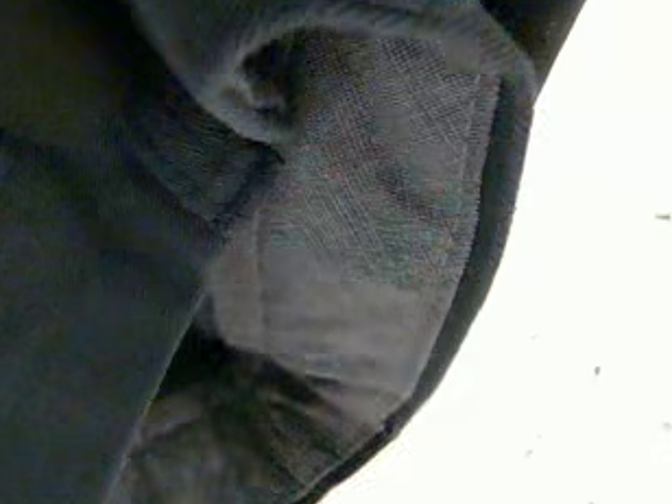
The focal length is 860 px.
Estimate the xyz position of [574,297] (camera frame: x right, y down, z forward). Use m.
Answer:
(0.170, 0.031, 0.665)

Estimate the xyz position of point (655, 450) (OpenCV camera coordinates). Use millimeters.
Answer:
(217, 136, 653)

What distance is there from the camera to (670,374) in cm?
65.5

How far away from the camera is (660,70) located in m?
0.671

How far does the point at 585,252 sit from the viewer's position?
66.7 centimetres

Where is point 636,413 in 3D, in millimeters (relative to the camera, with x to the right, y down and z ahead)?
(206, 111, 656)

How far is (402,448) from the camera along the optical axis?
66.7cm

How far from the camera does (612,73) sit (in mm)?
674

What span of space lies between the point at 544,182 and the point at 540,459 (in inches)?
7.88

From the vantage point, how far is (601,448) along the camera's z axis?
65.6cm

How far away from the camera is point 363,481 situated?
667 mm

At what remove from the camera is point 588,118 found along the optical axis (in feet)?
2.208

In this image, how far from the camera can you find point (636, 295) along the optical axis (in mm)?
661
